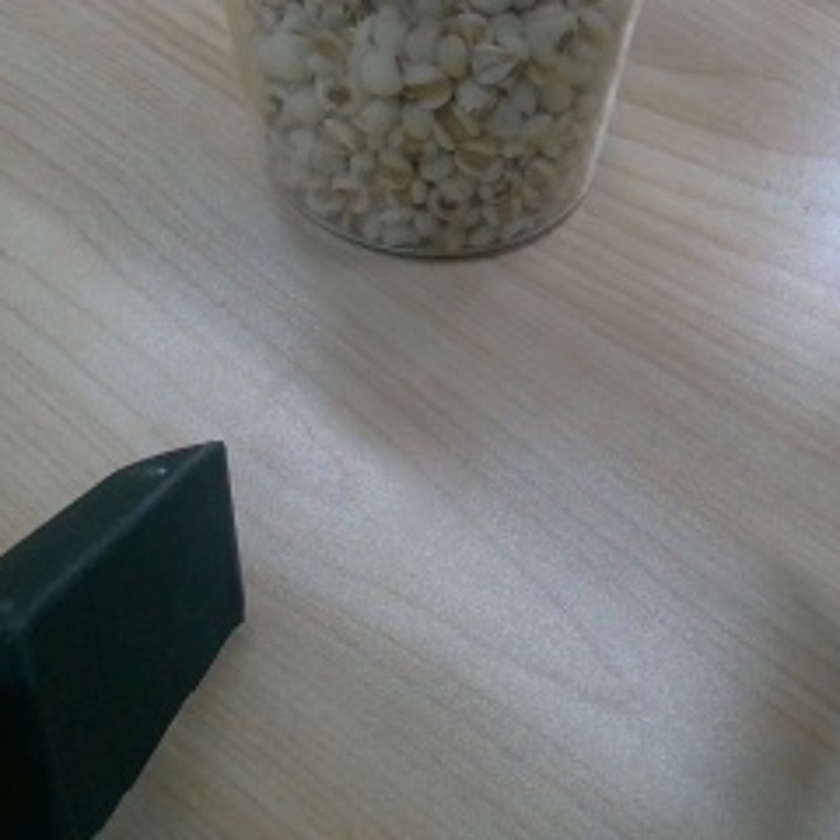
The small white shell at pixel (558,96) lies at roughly 115 mm from the camera.
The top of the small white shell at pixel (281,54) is 35 mm above the tabletop.
